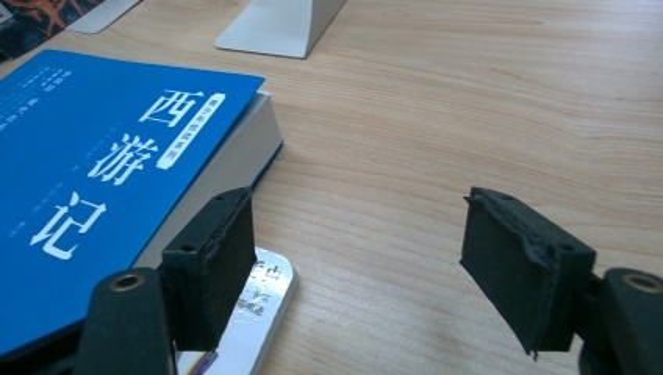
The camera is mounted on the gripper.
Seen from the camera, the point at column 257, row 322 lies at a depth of 0.13 m.
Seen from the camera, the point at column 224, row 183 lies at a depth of 0.15 m.
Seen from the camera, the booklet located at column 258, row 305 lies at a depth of 0.13 m.
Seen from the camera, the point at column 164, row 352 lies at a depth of 0.05 m.
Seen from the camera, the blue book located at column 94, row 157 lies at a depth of 0.15 m.
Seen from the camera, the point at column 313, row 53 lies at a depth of 0.25 m.
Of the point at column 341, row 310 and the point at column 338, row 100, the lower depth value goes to the point at column 341, row 310.
